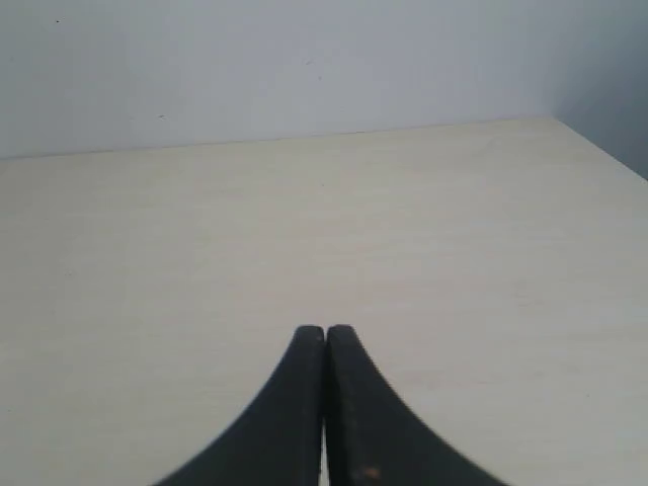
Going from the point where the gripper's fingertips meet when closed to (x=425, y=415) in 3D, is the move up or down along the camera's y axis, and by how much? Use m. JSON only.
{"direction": "down", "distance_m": 0.086}

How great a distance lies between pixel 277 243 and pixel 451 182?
21.1cm

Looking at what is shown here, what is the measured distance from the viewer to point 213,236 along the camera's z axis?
1.558 ft

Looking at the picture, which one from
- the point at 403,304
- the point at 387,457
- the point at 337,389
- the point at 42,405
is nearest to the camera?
the point at 387,457

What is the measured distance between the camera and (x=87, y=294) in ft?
1.348

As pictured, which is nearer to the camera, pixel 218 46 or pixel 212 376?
pixel 212 376

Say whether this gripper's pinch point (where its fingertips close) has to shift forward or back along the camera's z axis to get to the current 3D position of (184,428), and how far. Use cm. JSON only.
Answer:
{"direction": "forward", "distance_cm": 18.5}

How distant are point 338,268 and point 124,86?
0.362 metres

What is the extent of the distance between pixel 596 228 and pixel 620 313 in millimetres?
116

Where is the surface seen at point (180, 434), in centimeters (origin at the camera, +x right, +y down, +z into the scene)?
(-8.5, 12.7, 30.2)

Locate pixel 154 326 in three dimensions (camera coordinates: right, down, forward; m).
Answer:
(-0.127, 0.078, 0.378)

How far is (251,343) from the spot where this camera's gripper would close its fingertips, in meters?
0.251

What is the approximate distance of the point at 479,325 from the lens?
368 millimetres

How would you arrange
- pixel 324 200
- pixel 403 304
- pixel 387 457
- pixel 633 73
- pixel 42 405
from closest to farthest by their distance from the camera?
1. pixel 387 457
2. pixel 42 405
3. pixel 403 304
4. pixel 324 200
5. pixel 633 73

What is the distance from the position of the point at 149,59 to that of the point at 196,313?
33.8 cm

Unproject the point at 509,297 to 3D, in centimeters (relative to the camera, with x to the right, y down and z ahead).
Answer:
(14.6, 5.8, 39.2)

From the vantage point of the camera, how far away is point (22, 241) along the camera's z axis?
0.477 m

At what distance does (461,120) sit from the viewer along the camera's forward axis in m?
0.677

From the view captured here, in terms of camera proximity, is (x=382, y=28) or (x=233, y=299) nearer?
(x=233, y=299)

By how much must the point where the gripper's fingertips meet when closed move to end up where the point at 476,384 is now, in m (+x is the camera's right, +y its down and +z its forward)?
(0.100, 0.072, 0.205)

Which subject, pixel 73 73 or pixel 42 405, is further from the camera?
pixel 73 73

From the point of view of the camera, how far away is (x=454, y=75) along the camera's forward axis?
0.635 metres

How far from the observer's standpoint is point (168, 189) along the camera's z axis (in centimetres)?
55.2

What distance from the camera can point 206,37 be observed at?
1.873 ft

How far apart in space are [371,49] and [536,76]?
0.224 metres

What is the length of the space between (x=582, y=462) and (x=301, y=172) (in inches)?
15.50

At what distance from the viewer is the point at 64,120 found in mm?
615
